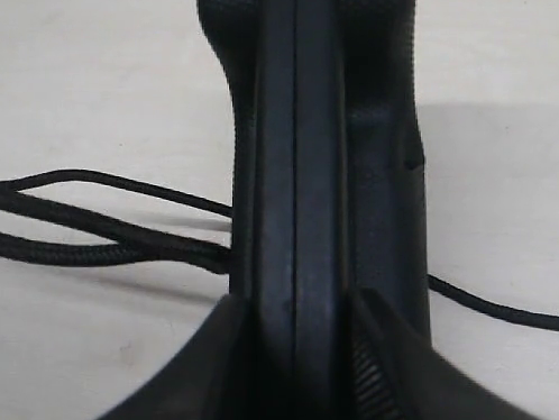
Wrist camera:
Looking at the spot at pixel <220, 116> and the spot at pixel <311, 60>, what sits nearer the lens is the spot at pixel <311, 60>.
From the camera, the spot at pixel <80, 190> is more distant than the spot at pixel <420, 348> by 31.7 centimeters.
From the viewpoint of this photo, the spot at pixel <258, 340> is 10.9 centimeters away.
The camera's distance to the spot at pixel <445, 346> comes out to 30.4 centimeters.
In camera coordinates, the spot at pixel <445, 419> has a depth of 6.6 centimeters.
